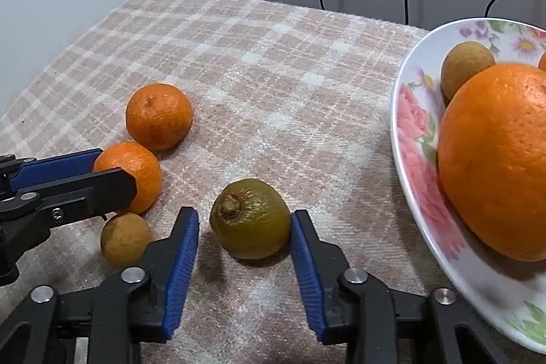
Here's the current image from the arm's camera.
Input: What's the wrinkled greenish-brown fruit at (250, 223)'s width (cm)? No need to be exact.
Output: Approx. 3 centimeters
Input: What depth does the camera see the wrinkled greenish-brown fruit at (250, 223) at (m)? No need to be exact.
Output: Approx. 0.11 meters
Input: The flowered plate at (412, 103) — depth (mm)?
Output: Approx. 115 millimeters
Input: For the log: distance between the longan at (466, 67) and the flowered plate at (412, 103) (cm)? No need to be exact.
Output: Approx. 3 centimeters
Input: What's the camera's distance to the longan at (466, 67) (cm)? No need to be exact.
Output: Approx. 10 centimeters
